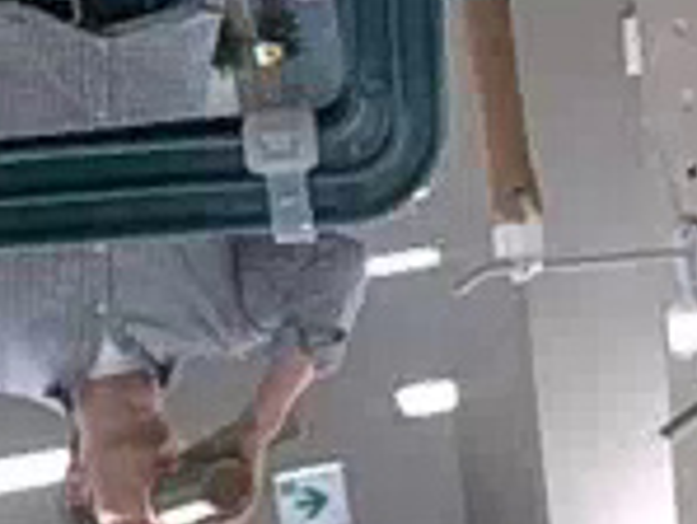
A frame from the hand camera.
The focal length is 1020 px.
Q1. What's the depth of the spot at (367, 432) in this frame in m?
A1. 3.46m

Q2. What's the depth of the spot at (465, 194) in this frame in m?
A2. 2.67m

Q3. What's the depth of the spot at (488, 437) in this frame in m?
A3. 2.70m

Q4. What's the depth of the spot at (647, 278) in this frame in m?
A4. 2.24m

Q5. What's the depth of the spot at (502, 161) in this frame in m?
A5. 0.39m

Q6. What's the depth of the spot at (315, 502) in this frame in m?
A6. 3.27m

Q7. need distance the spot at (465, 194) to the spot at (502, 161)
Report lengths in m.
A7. 2.30m

